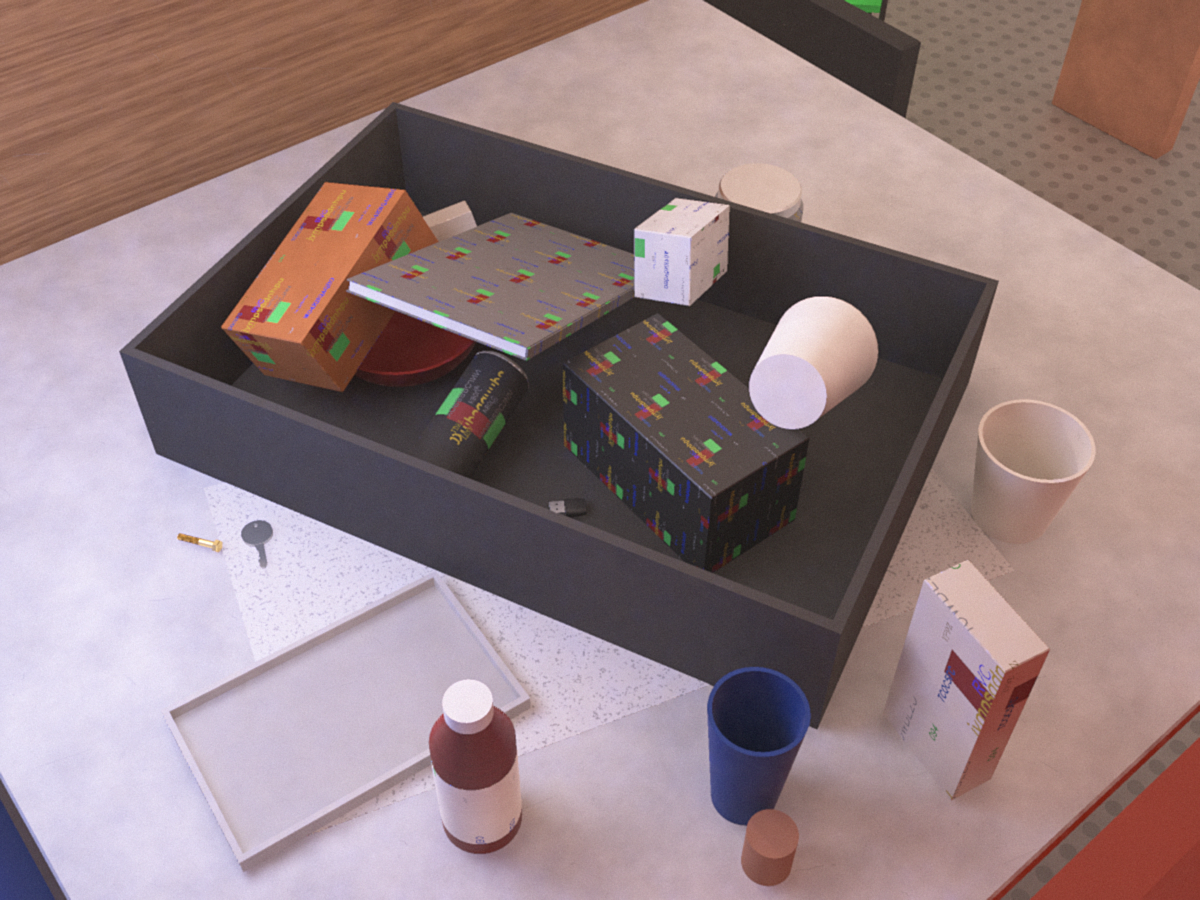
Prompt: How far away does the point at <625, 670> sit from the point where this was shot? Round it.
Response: About 38 inches

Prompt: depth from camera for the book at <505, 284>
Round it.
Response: About 42 inches

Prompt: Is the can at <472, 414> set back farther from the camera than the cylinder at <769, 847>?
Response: Yes

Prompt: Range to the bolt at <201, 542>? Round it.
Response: About 41 inches

